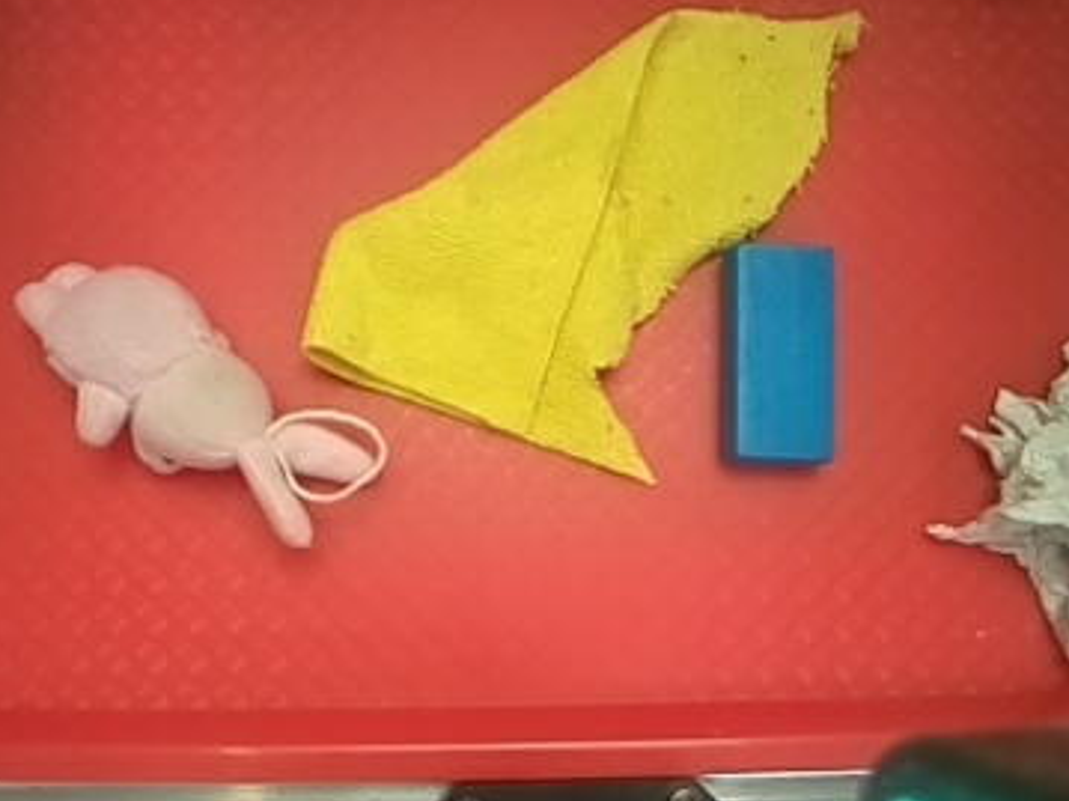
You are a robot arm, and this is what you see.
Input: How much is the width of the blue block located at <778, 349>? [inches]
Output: 1.3 inches wide.
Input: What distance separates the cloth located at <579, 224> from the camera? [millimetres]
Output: Its depth is about 268 millimetres.
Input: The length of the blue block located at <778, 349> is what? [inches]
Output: That's around 2.5 inches.
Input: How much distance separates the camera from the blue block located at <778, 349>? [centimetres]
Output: 27.4 centimetres.
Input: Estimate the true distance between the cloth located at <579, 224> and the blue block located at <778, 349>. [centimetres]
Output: Around 6.6 centimetres, point to point.
